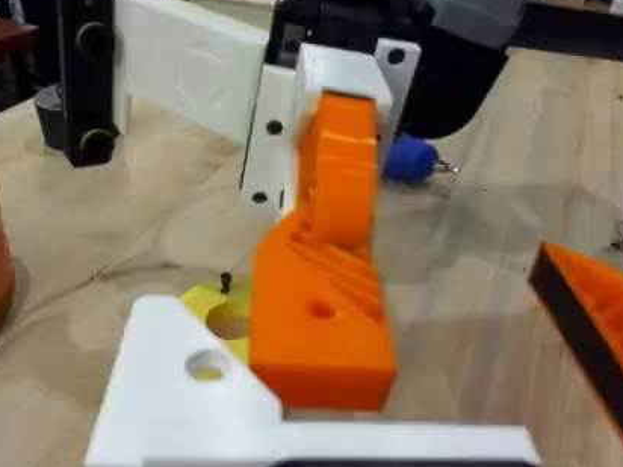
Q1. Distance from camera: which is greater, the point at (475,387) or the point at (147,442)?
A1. The point at (475,387)

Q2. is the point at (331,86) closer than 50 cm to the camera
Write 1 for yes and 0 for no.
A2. 1

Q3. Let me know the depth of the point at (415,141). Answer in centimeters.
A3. 53.6 cm

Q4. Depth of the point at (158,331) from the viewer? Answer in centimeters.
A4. 13.9 cm

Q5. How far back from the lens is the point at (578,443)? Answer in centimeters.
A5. 32.9 cm

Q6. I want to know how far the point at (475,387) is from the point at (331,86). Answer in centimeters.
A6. 24.0 cm

